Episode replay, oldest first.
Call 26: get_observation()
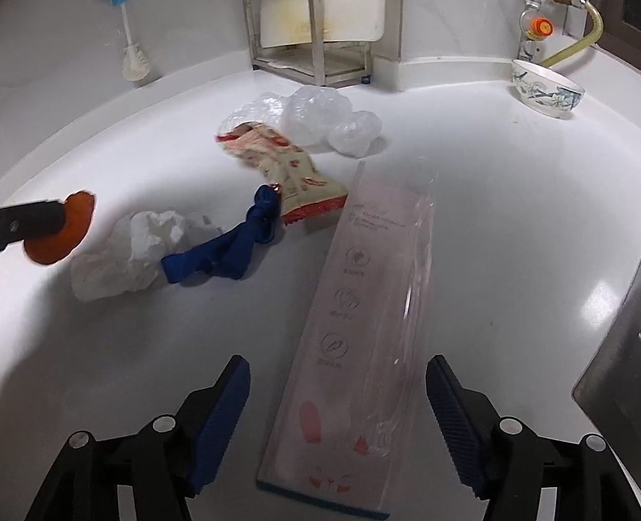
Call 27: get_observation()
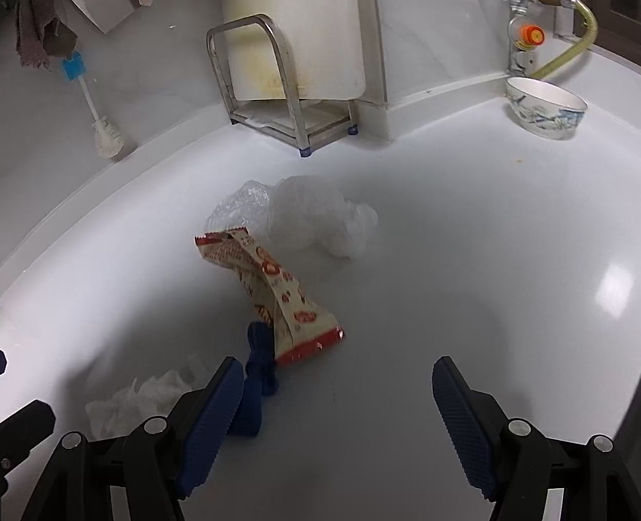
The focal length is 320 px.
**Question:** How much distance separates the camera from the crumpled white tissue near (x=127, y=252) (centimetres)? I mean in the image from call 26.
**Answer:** Somewhere near 13.8 cm.

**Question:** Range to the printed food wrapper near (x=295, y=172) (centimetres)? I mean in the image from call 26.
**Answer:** Looks like 18.5 cm.

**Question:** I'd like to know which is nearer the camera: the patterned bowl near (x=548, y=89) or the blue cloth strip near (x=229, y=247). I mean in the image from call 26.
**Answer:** The nearer one is the blue cloth strip.

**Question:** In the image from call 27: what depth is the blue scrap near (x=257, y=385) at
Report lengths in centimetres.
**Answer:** 15.6 cm or so.

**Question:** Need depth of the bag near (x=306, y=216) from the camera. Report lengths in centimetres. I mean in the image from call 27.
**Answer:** The camera is 20.0 cm from the bag near (x=306, y=216).

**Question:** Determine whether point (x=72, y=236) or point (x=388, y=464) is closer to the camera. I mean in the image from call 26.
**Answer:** I'd say point (x=388, y=464).

